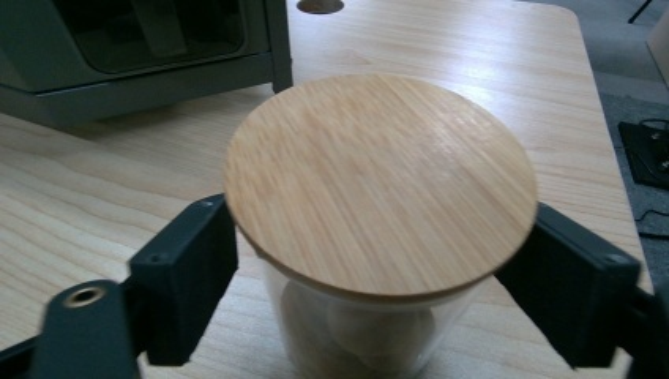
Depth check: which is nearer the camera, pixel (575, 116) or pixel (358, 228)?
pixel (358, 228)
How far does the camera sit from pixel (204, 213)?
0.075 m
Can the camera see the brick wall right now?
no
